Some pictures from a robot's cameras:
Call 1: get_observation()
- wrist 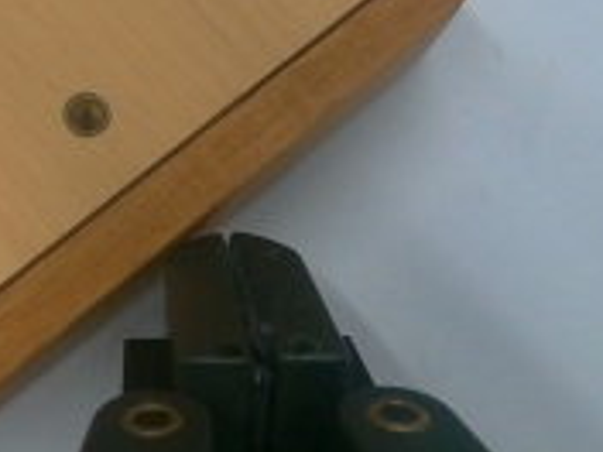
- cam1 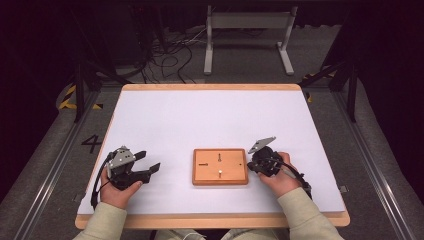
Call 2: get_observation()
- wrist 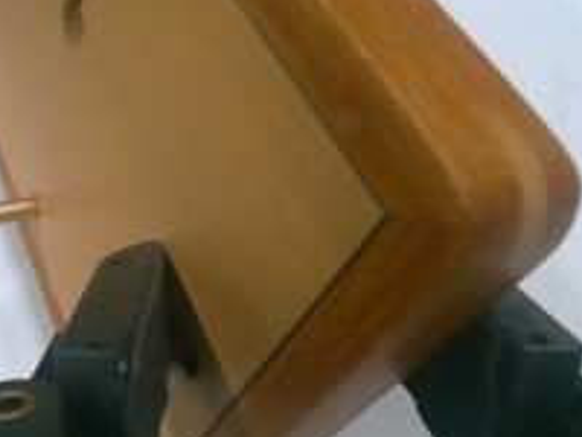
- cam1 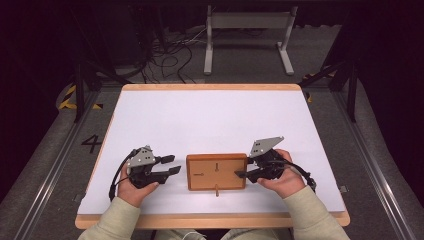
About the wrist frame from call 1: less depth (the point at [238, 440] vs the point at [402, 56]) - The point at [238, 440].
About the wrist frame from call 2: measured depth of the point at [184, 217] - 8.8 cm.
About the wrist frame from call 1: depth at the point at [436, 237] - 12.3 cm.
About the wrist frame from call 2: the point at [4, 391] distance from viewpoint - 6.5 cm.
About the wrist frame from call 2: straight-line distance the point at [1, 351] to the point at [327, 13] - 13.9 cm.
